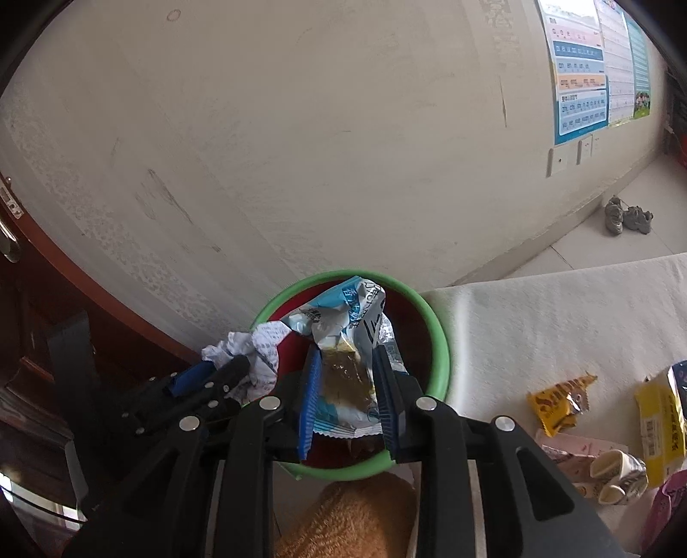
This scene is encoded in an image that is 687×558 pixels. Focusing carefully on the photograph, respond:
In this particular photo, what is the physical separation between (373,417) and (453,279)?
0.62m

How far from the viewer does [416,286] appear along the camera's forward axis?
2.113 ft

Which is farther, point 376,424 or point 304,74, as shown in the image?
point 304,74

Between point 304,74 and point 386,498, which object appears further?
point 304,74

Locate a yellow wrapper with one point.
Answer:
(560, 401)

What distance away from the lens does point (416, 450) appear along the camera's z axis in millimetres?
63

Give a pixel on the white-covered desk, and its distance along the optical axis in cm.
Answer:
(558, 309), 21.6 cm

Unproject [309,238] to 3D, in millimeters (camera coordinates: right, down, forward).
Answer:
(-60, -90, 456)

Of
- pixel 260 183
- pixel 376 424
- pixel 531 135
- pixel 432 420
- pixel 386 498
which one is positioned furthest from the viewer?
pixel 531 135

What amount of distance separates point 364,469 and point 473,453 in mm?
163

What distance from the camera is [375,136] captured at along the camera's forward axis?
35.2cm

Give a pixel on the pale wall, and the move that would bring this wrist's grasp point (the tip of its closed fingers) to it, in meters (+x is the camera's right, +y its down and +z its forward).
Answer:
(344, 129), offset (-0.001, -0.267, 0.204)

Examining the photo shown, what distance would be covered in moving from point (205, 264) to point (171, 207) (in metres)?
0.12

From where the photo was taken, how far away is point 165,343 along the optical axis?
0.40 metres

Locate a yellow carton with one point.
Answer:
(657,423)

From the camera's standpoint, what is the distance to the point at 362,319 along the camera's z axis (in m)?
0.14

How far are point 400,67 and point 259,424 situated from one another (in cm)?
42.8

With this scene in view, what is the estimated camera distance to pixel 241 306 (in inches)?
20.58

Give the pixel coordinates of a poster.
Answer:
[588, 73]

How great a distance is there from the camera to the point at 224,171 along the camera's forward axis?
0.33 meters

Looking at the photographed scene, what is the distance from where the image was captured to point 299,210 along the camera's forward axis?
0.41 m

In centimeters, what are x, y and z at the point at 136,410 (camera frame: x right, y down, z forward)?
(-15.2, 8.9, 13.4)
